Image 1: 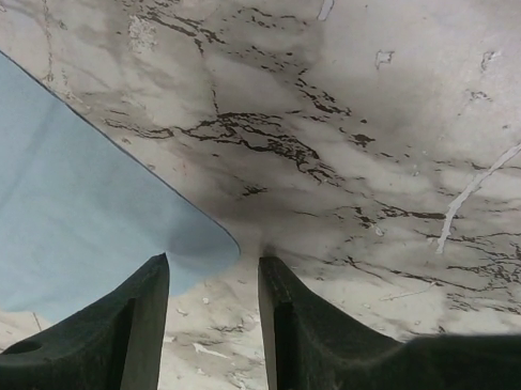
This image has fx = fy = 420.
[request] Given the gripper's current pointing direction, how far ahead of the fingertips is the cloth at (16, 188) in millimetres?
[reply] 26
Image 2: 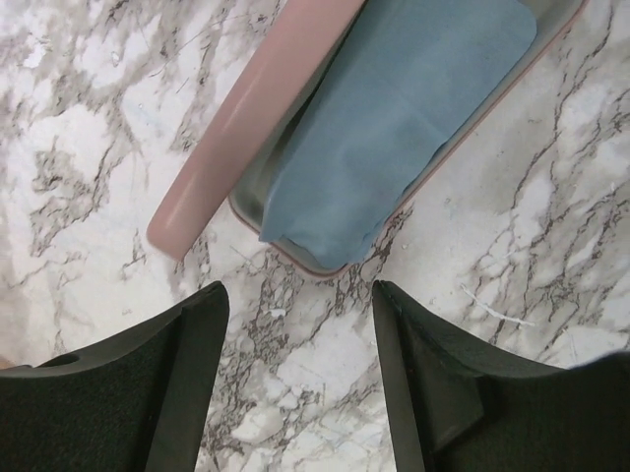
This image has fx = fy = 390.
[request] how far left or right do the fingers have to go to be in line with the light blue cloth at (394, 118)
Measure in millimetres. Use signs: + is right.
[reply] 42
